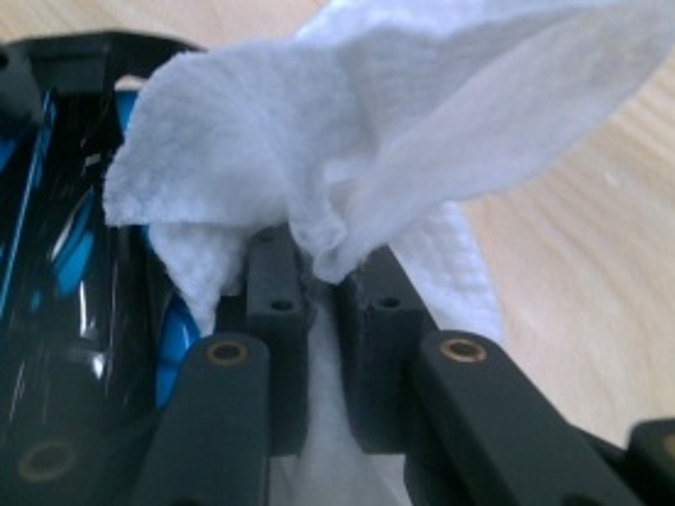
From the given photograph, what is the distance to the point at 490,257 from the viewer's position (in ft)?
0.380

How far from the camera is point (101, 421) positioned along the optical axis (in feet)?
0.224

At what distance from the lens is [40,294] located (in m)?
0.080

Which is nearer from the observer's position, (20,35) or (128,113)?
(128,113)

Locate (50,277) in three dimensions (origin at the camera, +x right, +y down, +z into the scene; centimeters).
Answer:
(-4.7, 0.4, 8.1)

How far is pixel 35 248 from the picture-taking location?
3.25 inches

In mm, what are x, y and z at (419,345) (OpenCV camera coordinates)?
(10, 12, 70)

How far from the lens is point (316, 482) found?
0.082 meters

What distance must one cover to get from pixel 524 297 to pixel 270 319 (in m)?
0.066

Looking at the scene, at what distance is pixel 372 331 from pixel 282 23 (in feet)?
0.339

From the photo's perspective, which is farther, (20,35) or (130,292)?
(20,35)

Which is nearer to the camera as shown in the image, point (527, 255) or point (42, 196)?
point (42, 196)

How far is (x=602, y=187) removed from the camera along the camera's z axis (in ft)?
0.411

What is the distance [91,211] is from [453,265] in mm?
65

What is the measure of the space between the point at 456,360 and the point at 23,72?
3.21 inches

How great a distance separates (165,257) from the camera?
0.247 feet

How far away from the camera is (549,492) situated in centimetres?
4.9

